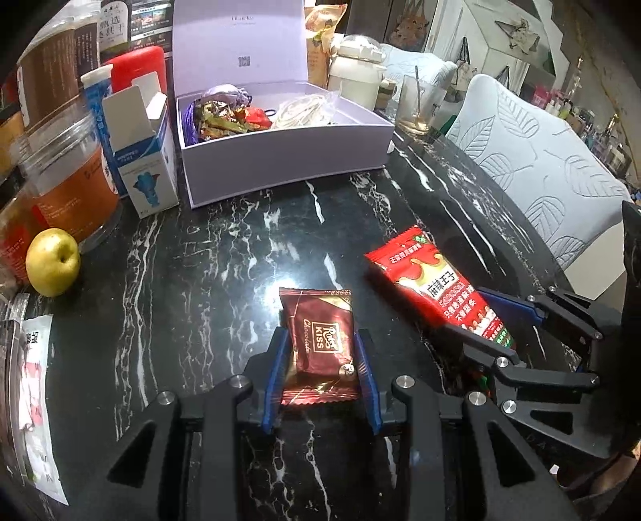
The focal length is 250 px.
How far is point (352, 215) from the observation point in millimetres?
210

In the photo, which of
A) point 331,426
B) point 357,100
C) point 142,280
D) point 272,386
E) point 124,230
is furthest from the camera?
point 357,100

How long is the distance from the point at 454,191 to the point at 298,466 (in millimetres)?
331

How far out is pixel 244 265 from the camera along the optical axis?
16.4 centimetres

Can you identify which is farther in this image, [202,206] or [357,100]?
[357,100]

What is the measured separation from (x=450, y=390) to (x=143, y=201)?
27.4cm

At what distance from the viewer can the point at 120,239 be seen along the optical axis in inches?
6.31

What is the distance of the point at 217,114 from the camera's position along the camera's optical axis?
0.238m

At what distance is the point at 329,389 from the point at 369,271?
0.315ft

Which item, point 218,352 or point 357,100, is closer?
point 218,352

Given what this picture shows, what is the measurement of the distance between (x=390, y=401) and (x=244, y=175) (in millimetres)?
197

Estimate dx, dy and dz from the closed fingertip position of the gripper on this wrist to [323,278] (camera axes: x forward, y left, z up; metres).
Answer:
(0.036, -0.003, 0.030)

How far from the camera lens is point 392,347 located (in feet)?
0.468

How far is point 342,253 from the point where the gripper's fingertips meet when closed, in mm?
73

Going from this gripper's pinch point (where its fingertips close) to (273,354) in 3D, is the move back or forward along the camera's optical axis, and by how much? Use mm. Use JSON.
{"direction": "back", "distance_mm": 36}

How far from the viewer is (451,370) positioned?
136 mm

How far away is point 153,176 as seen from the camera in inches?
6.13

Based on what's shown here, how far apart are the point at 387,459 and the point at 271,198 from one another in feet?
0.704

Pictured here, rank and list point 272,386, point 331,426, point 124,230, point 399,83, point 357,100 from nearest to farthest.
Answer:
1. point 272,386
2. point 331,426
3. point 124,230
4. point 357,100
5. point 399,83

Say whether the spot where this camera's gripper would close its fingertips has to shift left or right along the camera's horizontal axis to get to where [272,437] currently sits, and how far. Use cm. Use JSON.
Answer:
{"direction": "left", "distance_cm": 2.4}

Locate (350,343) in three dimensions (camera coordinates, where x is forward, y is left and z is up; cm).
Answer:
(11.4, -1.5, -3.5)

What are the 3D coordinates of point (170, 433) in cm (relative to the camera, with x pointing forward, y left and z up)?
(4.9, 4.3, -4.6)

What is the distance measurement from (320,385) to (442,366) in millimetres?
88

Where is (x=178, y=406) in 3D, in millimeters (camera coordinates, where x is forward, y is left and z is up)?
(62, 46, -44)

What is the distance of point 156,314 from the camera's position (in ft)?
0.432

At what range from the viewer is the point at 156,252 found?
159mm
